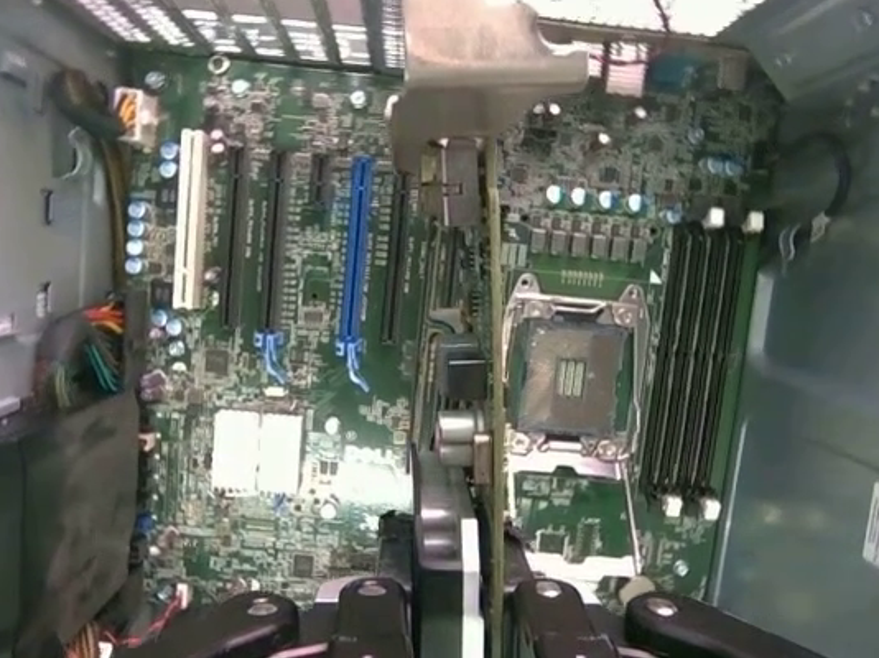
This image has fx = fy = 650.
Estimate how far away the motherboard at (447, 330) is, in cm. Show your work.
True size ≈ 30.4 cm
Endpoints: (150, 328), (742, 332)
Size in the image = √((742 - 150)² + (332 - 328)²) = 592 px
Depth = focal length × true size / size in the image = 650 × 30.4 / 592 = 33.4 cm
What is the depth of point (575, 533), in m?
0.347
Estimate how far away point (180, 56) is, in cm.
31.4
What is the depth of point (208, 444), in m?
0.335
